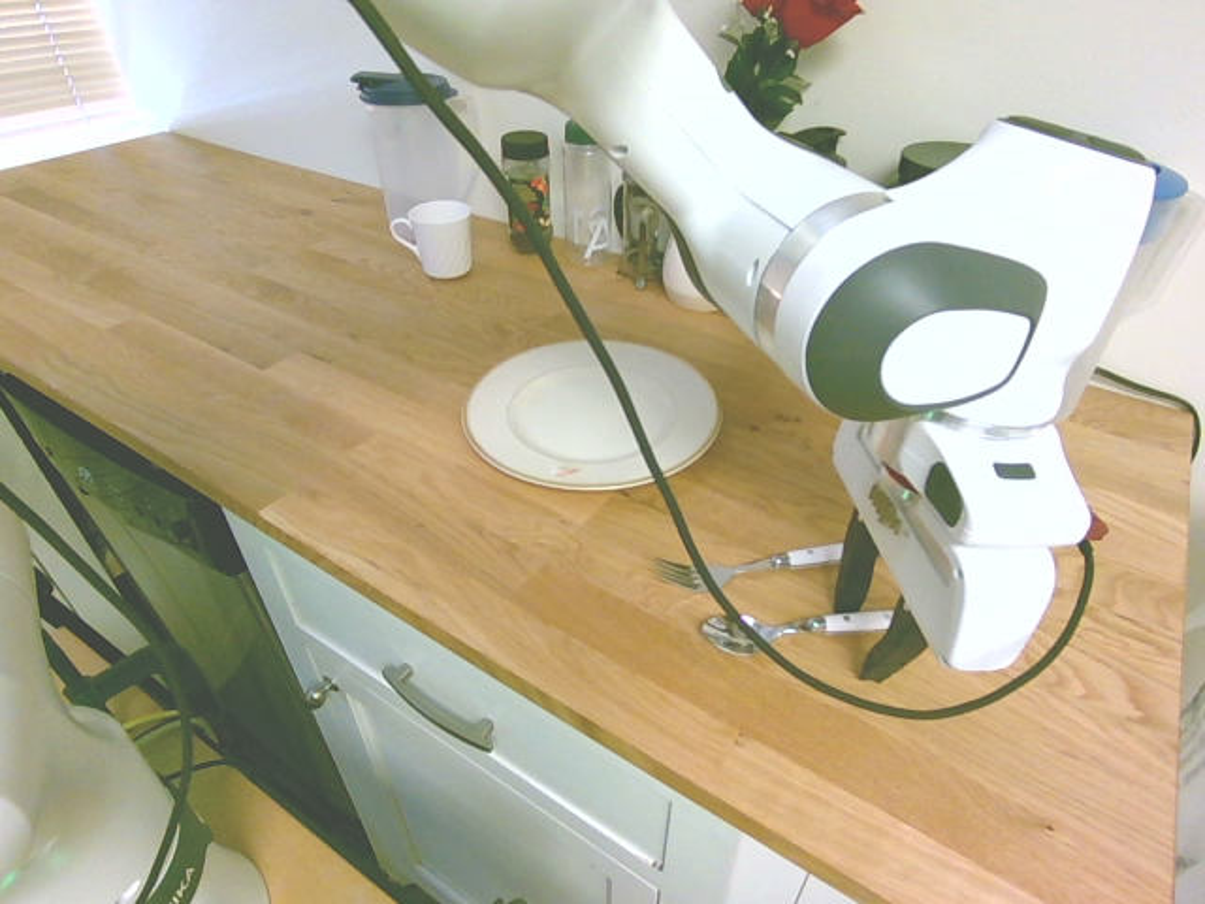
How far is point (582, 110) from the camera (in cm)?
31.7
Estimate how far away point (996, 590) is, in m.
0.363
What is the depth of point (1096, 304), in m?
0.333
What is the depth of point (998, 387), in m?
0.328
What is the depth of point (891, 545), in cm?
45.4
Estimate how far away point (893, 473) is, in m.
0.428
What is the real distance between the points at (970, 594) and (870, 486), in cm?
12.8
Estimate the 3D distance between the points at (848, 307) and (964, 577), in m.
0.159
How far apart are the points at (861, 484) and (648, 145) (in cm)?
27.1
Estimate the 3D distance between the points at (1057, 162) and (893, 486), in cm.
20.8
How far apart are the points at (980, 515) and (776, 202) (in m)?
0.176
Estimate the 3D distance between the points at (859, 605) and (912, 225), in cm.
32.8
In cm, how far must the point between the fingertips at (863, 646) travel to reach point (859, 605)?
3.1
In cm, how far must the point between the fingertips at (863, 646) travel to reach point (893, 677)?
4.3
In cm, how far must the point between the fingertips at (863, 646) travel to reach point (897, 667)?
5.1
